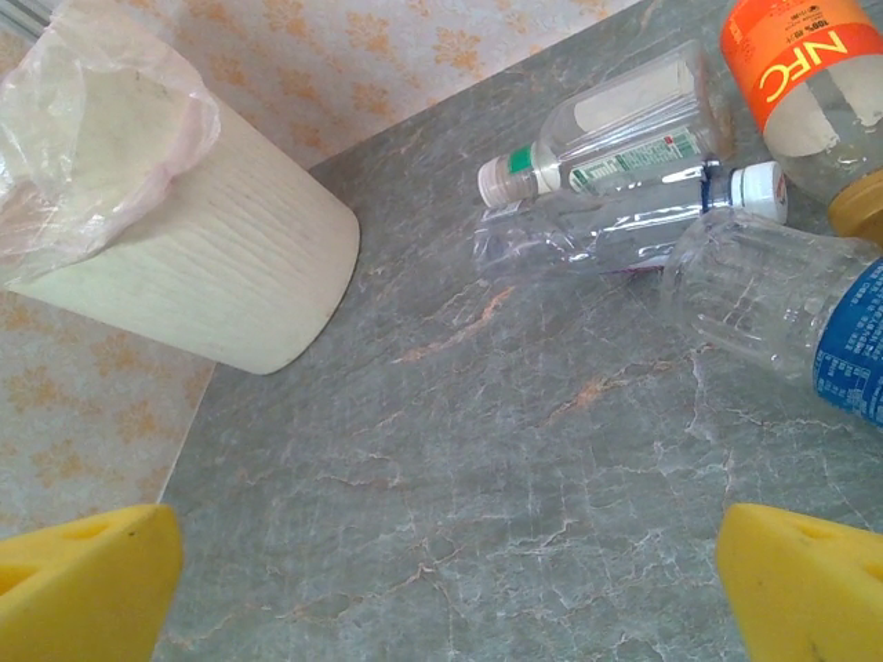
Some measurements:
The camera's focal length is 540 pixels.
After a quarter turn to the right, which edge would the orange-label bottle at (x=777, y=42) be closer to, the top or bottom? bottom
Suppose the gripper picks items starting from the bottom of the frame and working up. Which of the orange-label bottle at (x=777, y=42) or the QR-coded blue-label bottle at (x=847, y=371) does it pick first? the QR-coded blue-label bottle
